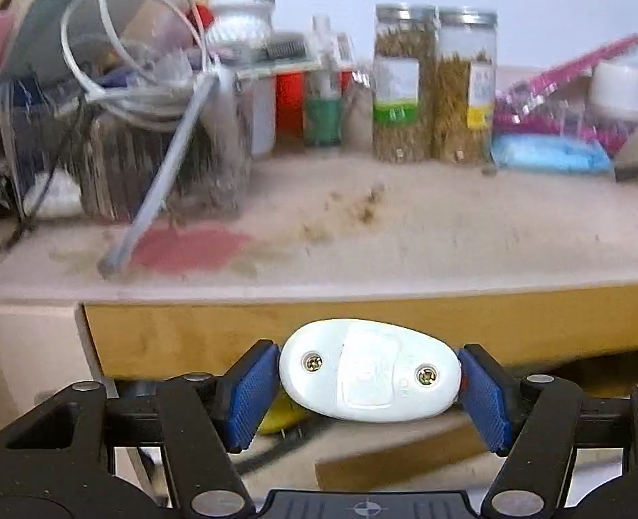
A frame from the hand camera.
the spot at pixel x=596, y=320 camera depth ... 25.4 cm.
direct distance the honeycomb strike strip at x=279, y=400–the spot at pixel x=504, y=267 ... Not found.
